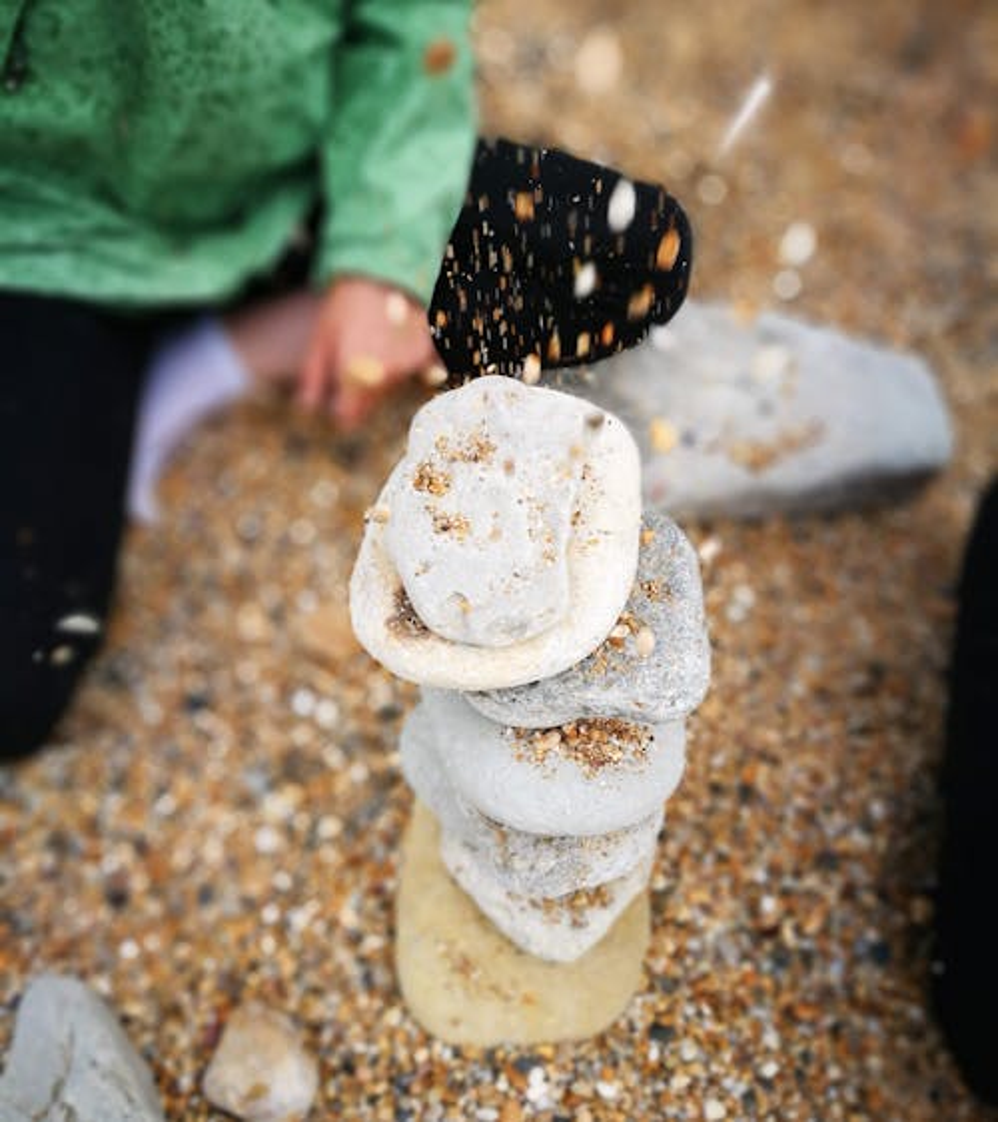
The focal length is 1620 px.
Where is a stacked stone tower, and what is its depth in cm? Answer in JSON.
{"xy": [531, 701], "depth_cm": 73.3}
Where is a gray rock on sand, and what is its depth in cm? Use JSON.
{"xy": [771, 414], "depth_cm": 106.6}
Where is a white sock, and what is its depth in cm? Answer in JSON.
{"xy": [180, 404], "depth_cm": 115.8}
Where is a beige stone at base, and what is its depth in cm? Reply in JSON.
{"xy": [494, 969], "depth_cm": 88.2}
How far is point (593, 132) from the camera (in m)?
1.32
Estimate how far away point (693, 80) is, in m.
1.37
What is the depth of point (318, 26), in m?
0.99
